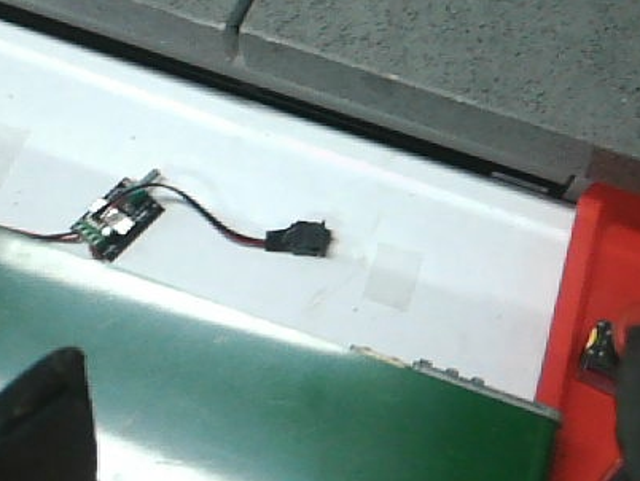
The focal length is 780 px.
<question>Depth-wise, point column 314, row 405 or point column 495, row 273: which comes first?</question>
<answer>point column 314, row 405</answer>
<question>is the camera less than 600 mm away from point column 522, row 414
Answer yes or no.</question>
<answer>yes</answer>
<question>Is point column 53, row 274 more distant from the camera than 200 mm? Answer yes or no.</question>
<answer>yes</answer>
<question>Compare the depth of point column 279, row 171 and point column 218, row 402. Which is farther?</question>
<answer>point column 279, row 171</answer>
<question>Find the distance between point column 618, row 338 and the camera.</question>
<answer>~424 mm</answer>
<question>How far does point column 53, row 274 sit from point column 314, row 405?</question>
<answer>~154 mm</answer>
